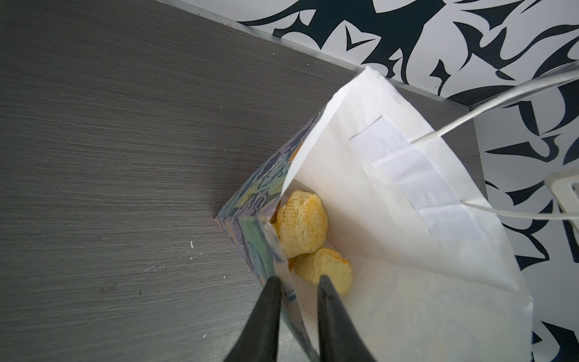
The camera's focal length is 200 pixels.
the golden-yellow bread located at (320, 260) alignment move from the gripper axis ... 3 centimeters to the right, 9 centimeters down
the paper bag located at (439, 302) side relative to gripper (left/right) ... right
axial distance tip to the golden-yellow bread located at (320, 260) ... 10 centimeters
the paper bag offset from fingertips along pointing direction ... 5 centimeters
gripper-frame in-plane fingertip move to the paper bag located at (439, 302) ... 14 centimeters to the right, 9 centimeters down
